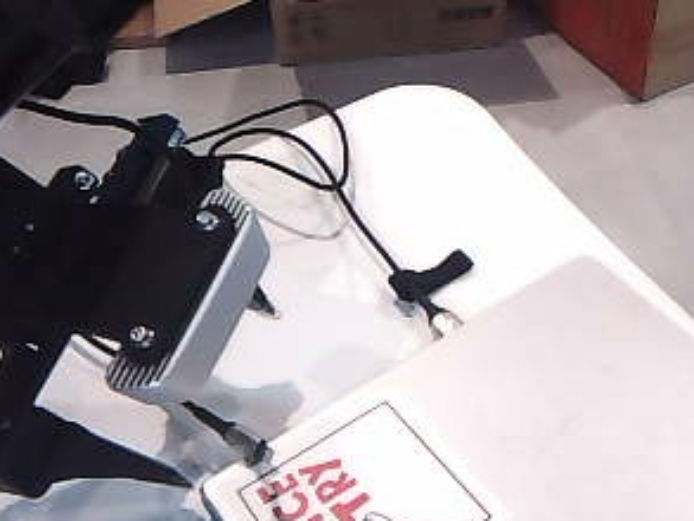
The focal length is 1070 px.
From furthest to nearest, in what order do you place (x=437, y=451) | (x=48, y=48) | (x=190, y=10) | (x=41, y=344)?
(x=190, y=10), (x=437, y=451), (x=41, y=344), (x=48, y=48)

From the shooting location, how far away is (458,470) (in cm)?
47.1

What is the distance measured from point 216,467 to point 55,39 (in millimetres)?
216

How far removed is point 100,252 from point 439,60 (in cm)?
153.0

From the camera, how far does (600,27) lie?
1.81 m

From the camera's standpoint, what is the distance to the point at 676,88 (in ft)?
5.93

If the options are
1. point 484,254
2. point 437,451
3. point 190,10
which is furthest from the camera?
point 190,10

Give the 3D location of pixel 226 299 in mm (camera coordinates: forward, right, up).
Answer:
(374, -40, -13)

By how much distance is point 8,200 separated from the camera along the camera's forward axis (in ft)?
1.35

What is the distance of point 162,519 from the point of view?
49.0 centimetres

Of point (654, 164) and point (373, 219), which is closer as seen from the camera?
point (373, 219)

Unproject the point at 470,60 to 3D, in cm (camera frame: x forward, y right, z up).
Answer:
(189.4, 21.7, 35.6)

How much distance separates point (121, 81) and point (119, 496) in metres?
1.45

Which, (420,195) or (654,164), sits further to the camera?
(654,164)

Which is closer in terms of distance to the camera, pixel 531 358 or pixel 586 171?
pixel 531 358

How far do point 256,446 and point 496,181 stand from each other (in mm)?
235

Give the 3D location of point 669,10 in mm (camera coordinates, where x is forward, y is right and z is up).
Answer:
(1671, 515, 403)

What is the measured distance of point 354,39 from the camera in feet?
6.06

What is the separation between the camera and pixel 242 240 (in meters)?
0.38

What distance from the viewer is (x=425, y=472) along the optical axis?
472 mm

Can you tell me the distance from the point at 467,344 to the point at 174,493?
0.15m

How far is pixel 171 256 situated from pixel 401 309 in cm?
20.8

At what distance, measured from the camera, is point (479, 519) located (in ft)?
1.49
